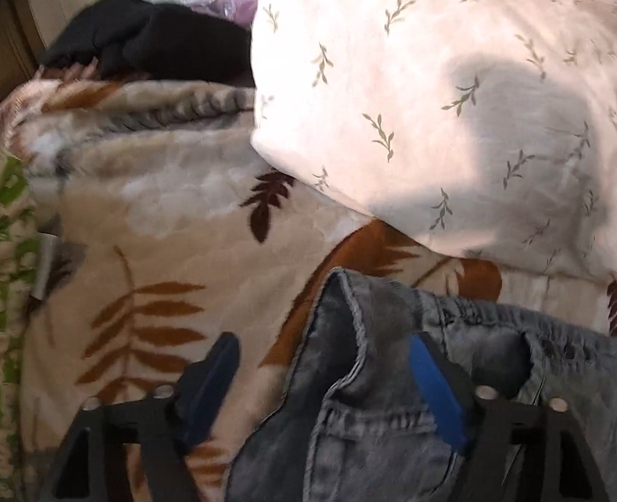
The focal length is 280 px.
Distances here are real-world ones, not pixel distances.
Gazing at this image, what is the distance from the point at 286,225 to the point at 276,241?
1.4 cm

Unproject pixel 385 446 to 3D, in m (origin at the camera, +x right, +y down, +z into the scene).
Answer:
(0.031, 0.080, 0.090)

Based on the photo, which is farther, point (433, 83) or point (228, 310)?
point (228, 310)

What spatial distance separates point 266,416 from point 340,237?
12.1 cm

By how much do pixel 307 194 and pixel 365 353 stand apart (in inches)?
4.91

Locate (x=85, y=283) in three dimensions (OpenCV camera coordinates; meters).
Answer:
(-0.171, 0.022, 0.160)

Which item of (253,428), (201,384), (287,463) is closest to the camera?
(201,384)

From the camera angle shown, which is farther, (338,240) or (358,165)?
(338,240)

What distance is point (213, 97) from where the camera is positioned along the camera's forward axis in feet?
0.65

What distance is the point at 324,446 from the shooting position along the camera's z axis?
0.09 metres

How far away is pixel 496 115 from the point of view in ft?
0.34

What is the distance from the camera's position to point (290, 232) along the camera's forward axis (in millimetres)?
185

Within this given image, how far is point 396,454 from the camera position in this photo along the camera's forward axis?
0.288 ft

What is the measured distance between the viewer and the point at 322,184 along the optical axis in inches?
6.72

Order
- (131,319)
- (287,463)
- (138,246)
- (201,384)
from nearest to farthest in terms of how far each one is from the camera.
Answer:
(201,384) → (287,463) → (131,319) → (138,246)

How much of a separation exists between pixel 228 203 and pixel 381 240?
0.11 metres

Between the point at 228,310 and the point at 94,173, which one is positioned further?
the point at 94,173

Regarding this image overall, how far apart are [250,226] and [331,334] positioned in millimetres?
92

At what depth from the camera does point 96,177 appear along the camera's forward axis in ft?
0.62

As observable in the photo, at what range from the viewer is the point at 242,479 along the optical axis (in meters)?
0.09

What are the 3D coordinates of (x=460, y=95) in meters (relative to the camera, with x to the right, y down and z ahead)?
(0.075, -0.080, 0.108)

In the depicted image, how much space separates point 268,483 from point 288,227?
6.06 inches

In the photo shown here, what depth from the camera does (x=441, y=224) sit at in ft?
0.50
